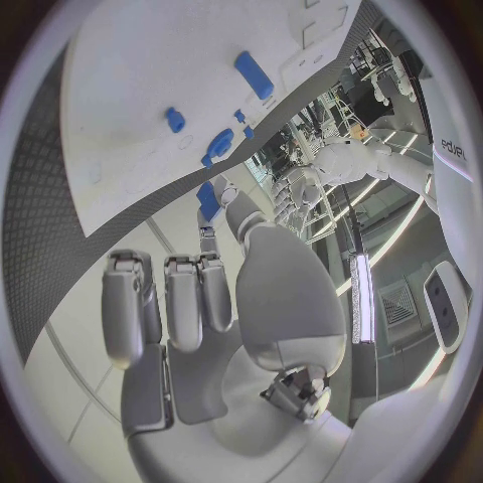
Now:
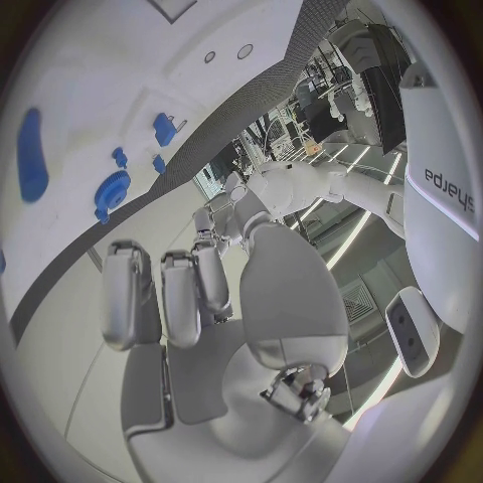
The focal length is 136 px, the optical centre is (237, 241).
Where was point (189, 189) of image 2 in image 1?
[240, 172]
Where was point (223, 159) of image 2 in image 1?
[271, 146]
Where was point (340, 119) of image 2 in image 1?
[385, 103]
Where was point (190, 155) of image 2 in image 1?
[259, 131]
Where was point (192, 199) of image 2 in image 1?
[244, 180]
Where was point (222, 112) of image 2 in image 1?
[291, 96]
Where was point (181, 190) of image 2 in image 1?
[233, 172]
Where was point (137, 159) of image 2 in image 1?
[239, 122]
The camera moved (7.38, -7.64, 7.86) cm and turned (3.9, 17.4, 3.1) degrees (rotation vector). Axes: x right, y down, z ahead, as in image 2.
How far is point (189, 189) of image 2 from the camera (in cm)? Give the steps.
Match in image 1: (240, 172)
Lens distortion: too large to triangulate
Depth by eye ≈ 129.5 cm
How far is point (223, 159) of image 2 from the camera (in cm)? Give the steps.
Match in image 1: (271, 146)
Lens distortion: too large to triangulate
Depth by eye ≈ 183.5 cm
